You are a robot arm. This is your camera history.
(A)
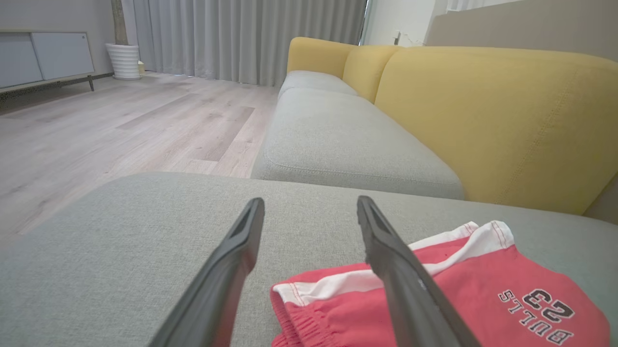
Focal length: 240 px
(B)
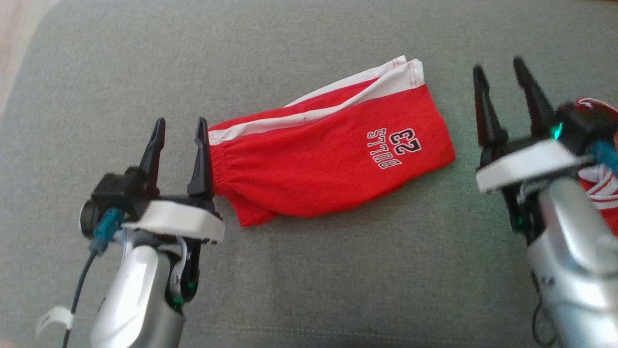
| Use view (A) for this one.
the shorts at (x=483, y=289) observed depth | 0.22 m |
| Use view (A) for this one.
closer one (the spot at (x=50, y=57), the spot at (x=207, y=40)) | The spot at (x=50, y=57) |
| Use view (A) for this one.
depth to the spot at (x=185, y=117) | 1.78 m |
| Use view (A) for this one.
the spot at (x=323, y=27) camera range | 3.19 m |
